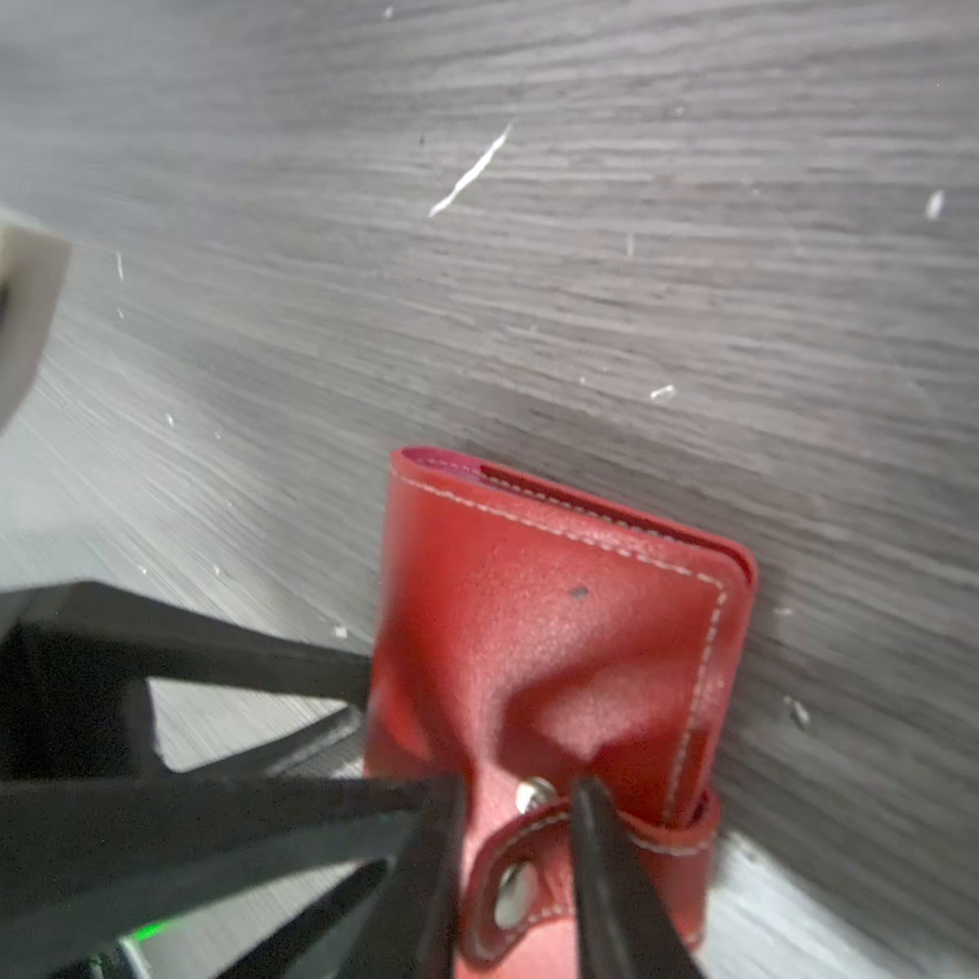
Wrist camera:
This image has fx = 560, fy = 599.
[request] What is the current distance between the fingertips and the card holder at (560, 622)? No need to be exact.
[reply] 3 centimetres
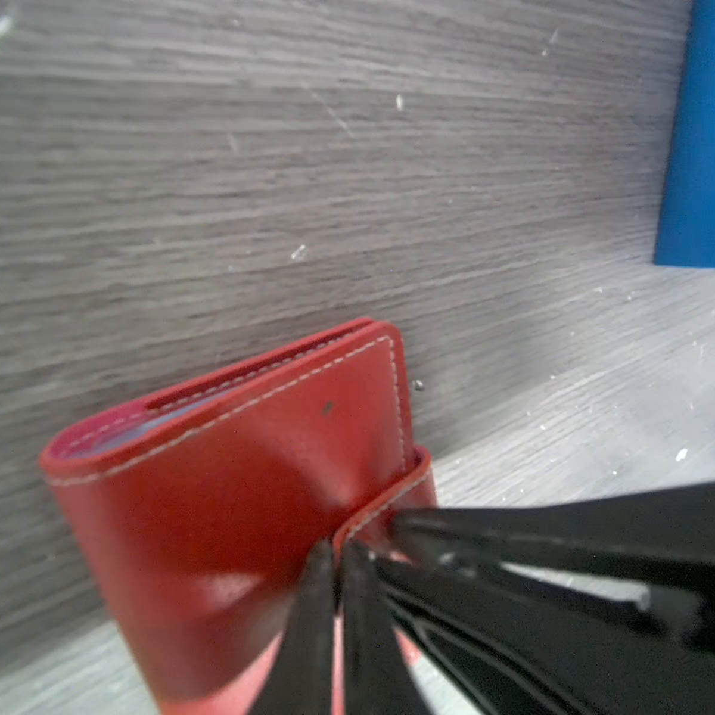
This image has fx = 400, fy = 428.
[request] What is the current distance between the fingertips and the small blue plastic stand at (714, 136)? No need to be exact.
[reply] 20 centimetres
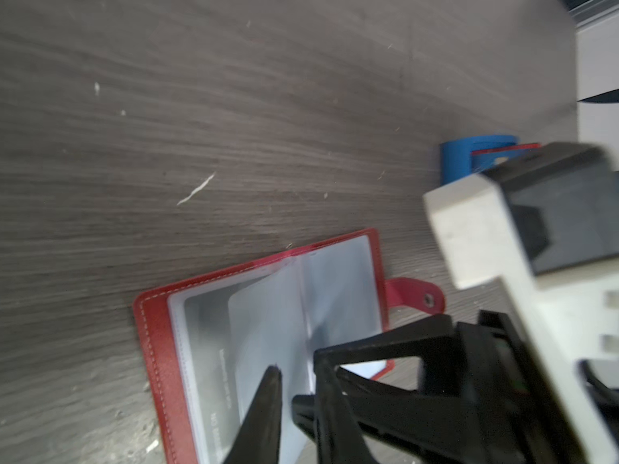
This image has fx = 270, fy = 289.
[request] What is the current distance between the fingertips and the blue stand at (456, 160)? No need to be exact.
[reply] 24 centimetres
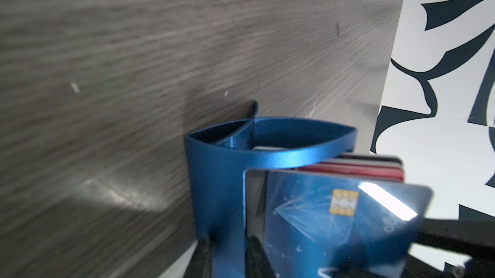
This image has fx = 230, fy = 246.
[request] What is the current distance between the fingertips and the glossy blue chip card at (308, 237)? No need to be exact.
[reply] 4 centimetres
